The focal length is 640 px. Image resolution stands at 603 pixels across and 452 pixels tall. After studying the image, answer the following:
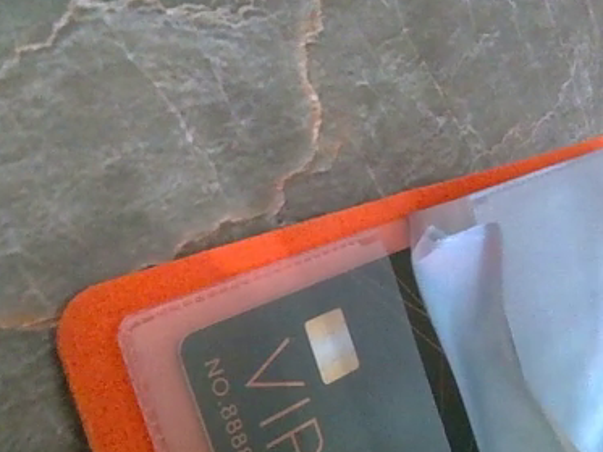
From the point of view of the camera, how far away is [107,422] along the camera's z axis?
0.08 m

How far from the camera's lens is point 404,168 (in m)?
0.14

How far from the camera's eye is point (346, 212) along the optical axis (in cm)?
11.5

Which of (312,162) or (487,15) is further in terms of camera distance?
(487,15)

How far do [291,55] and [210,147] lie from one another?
2.6 centimetres

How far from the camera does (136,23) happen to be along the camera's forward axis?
9.7 centimetres

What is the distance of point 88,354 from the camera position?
84mm

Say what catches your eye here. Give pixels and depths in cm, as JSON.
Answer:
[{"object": "card holder", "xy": [115, 375], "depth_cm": 8.6}, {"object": "table", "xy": [55, 83], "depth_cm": 8.8}, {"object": "dark VIP card", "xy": [345, 405], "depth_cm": 10.6}]

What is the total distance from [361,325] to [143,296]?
0.131 ft

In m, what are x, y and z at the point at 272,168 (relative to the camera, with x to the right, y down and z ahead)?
(-0.005, -0.010, 0.112)

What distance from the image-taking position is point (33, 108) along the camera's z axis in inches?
3.39

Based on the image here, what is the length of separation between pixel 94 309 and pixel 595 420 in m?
0.11

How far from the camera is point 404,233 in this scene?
0.403ft

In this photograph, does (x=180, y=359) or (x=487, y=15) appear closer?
(x=180, y=359)

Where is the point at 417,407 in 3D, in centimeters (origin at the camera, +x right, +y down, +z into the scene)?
(2.2, 3.4, 11.5)

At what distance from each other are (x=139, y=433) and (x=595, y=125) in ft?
0.56

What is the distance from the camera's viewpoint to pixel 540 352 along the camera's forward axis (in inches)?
5.20

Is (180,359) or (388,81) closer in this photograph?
(180,359)
